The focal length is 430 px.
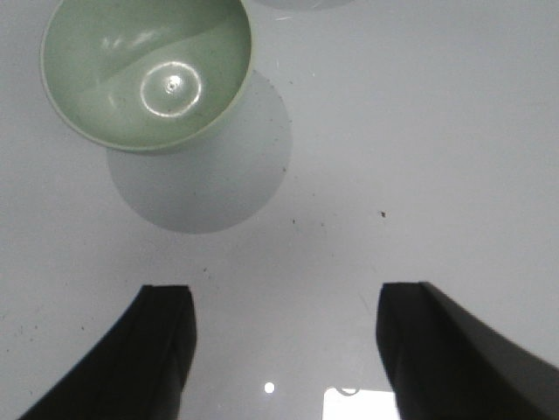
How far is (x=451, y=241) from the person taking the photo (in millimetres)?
299

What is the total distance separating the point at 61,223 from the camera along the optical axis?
1.015 feet

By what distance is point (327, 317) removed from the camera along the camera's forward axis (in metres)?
0.291

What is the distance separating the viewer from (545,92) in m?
0.321

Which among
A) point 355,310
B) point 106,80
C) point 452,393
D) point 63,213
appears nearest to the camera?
point 452,393

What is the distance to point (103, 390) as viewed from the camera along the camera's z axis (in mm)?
78

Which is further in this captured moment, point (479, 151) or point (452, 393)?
point (479, 151)

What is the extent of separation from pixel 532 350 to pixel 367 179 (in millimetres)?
153

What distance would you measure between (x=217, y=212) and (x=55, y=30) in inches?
6.34

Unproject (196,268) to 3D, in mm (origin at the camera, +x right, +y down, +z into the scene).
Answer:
(-56, 48, 300)

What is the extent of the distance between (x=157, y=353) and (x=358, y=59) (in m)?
0.295

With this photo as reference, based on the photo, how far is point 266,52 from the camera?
336mm

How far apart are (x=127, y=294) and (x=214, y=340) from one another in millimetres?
68

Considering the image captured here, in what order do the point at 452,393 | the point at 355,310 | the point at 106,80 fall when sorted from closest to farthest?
the point at 452,393, the point at 355,310, the point at 106,80

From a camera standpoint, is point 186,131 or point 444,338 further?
point 186,131

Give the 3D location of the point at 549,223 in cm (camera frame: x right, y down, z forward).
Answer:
(18.8, 1.6, 29.9)

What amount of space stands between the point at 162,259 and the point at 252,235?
6.6 cm

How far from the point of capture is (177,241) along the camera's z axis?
0.304 metres

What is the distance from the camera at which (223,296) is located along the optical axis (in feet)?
0.969

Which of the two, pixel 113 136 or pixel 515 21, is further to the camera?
pixel 515 21

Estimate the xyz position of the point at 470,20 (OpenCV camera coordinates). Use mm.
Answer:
(150, -139, 336)

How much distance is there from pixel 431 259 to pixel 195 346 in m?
0.225

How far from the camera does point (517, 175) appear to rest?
0.308m
